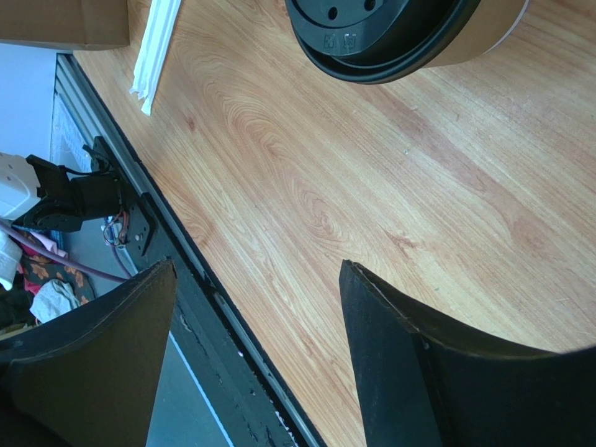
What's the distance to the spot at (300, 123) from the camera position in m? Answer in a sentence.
The spot at (300, 123) lies at roughly 0.319 m from the camera.
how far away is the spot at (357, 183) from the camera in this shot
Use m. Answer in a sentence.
The spot at (357, 183) appears at a camera distance of 0.294 m.
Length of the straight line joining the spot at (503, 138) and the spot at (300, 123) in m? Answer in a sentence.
The spot at (503, 138) and the spot at (300, 123) sit about 0.147 m from each other.
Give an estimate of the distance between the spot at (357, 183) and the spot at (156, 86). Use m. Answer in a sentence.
The spot at (357, 183) and the spot at (156, 86) are 0.297 m apart.
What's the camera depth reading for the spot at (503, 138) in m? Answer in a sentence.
Along the camera's viewing axis, the spot at (503, 138) is 0.225 m out.
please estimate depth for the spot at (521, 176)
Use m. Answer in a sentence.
The spot at (521, 176) has a depth from the camera of 0.223 m.
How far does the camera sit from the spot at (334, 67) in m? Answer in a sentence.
Measured from the camera, the spot at (334, 67) is 0.178 m away.
